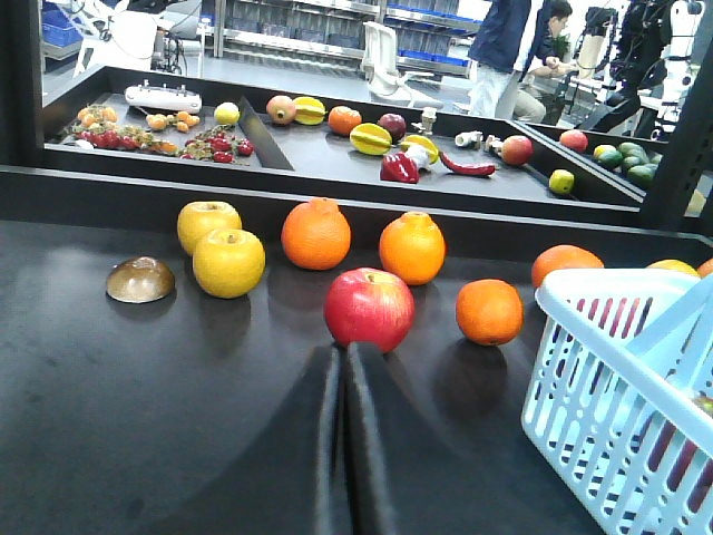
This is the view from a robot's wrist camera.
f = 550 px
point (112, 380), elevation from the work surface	0.0 centimetres
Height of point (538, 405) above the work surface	4.9 centimetres
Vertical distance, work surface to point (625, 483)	6.0 centimetres
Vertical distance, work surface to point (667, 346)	8.9 centimetres
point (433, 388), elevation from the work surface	0.0 centimetres
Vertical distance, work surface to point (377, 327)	4.6 centimetres
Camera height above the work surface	34.3 centimetres
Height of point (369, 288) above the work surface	7.6 centimetres
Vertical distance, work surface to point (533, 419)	3.2 centimetres
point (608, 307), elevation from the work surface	11.9 centimetres
